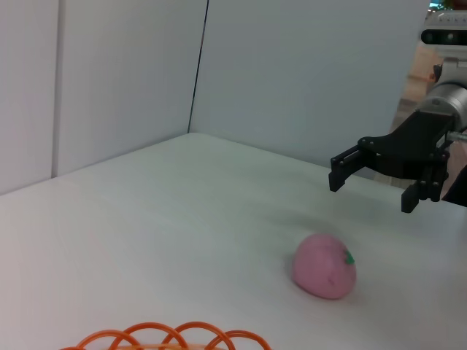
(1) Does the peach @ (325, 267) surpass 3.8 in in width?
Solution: no
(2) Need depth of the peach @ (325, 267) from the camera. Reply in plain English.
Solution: From the lens, the peach @ (325, 267) is about 39.6 cm away.
